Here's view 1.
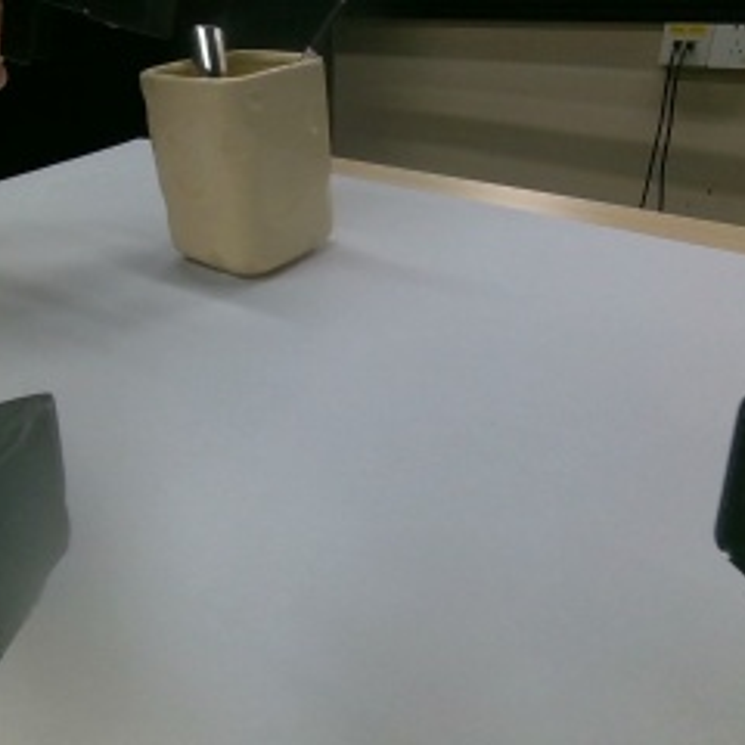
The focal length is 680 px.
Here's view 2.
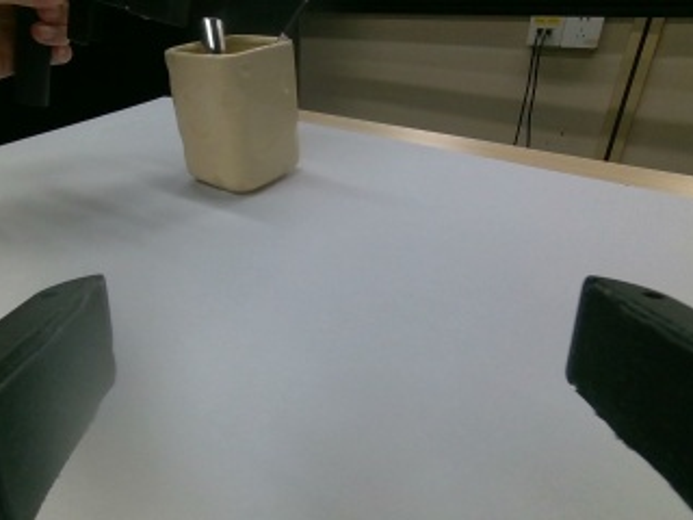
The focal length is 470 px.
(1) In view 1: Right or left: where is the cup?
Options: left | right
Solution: left
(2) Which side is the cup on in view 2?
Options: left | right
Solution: left
